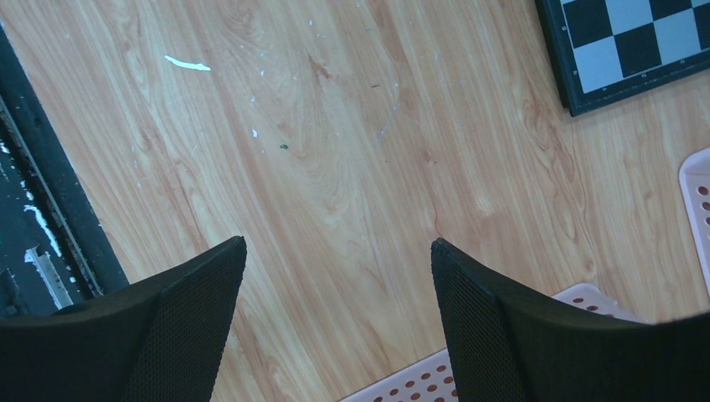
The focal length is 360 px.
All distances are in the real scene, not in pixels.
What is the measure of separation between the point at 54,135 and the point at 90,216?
0.218 feet

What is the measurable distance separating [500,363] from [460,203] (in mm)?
234

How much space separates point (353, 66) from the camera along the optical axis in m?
0.286

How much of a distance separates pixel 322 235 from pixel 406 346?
0.122 meters

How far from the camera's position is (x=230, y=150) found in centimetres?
28.2

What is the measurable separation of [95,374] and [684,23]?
424 mm

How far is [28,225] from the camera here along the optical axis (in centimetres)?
27.1

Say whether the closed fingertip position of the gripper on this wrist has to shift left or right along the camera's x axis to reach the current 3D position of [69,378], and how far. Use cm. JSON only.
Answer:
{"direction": "left", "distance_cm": 4.1}

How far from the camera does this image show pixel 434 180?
0.989ft

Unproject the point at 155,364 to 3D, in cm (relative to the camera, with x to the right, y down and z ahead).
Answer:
(-4.6, 3.8, 8.3)

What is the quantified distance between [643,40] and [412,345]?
1.032ft

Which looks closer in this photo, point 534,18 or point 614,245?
point 534,18

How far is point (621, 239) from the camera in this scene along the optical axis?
0.325 meters

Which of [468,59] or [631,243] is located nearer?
[468,59]

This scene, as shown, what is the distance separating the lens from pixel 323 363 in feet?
1.002

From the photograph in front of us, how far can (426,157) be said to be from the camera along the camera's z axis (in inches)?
11.77

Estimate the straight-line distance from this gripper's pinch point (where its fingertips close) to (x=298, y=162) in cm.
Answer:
15.2

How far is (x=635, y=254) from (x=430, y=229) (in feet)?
0.644

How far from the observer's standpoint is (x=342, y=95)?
0.942ft

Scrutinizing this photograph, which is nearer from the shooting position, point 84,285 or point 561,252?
point 84,285

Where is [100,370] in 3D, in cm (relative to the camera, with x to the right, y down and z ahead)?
(-4.6, 3.1, 6.4)

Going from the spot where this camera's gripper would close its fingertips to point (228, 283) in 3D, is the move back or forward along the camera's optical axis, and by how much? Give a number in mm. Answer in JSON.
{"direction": "back", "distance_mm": 19}

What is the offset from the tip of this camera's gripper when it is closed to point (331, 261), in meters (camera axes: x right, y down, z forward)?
(-0.011, 0.032, 0.149)

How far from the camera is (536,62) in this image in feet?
0.988

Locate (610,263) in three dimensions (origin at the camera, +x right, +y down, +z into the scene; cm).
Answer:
(23.7, 5.9, 32.6)
